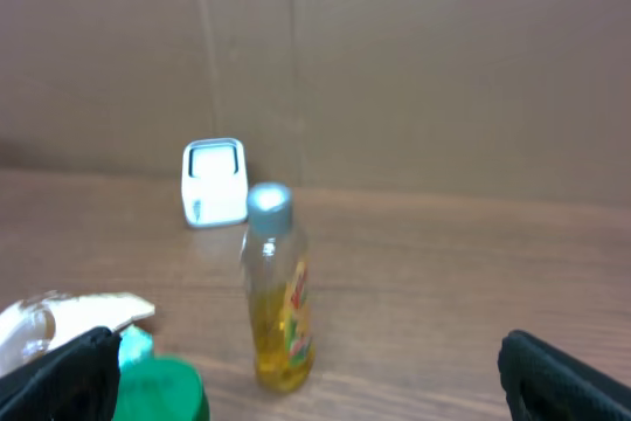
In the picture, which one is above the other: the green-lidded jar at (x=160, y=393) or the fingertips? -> The fingertips
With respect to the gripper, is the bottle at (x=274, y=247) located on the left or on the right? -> Left
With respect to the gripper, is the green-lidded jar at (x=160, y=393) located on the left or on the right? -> Left
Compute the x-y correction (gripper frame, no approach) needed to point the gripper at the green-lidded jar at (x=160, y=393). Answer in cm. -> Left: 8.9 centimeters; down: 11.0 centimeters
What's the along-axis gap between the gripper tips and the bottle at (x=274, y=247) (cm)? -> About 14.6 centimeters
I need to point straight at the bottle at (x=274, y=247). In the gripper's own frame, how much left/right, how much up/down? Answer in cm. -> Left: 3.1 centimeters; down: 5.7 centimeters
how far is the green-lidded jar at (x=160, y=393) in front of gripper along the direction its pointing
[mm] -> About 76 millimeters
